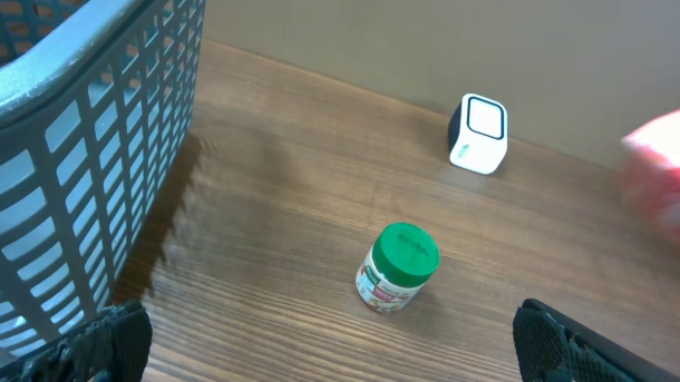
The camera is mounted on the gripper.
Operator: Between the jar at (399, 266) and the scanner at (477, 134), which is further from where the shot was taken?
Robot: scanner
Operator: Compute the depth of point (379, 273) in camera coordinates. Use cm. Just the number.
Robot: 36.9
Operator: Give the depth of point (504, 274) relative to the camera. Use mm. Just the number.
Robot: 499
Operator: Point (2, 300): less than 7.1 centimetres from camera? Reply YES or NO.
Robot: NO.
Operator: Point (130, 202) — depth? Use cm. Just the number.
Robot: 29.8
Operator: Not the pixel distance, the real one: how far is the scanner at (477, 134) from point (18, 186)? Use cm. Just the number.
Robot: 60.8
